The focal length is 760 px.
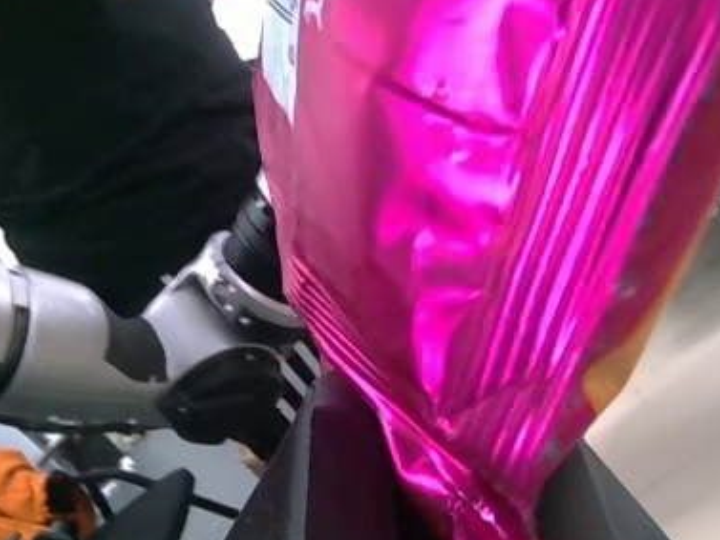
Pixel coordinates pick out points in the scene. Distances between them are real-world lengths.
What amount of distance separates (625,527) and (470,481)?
0.60 inches

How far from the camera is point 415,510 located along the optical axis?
0.063 m

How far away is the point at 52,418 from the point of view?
0.355 metres

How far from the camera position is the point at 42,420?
1.158 feet

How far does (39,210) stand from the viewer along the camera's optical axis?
862 millimetres

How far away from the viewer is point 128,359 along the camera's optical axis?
373 mm

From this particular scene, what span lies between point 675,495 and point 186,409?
0.802 feet

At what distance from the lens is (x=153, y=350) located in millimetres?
387

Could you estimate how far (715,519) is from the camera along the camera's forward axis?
0.310m

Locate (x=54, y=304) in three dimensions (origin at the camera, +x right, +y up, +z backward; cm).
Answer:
(-14.0, -1.6, -34.4)

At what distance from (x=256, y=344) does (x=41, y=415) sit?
114mm

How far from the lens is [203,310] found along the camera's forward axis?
40.1 cm

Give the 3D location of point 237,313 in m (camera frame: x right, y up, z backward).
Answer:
(-0.065, -0.023, -0.402)

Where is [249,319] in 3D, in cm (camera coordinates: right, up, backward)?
(-5.9, -2.7, -40.5)

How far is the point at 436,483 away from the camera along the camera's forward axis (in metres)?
0.061
